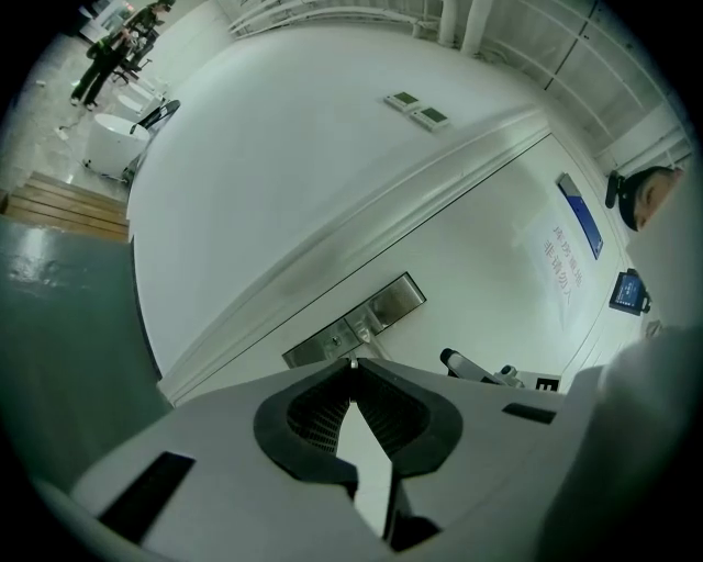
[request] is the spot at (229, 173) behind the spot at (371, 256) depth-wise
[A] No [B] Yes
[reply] B
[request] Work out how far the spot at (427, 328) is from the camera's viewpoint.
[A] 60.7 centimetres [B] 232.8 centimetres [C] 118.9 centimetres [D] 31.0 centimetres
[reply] D
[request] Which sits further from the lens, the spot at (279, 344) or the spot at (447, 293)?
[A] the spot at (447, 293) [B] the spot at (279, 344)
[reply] B
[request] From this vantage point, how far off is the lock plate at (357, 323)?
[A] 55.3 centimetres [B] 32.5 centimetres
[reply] B
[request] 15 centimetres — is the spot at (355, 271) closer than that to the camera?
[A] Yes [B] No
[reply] B
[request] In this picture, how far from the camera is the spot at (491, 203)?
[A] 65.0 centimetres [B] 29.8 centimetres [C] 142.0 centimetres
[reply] B
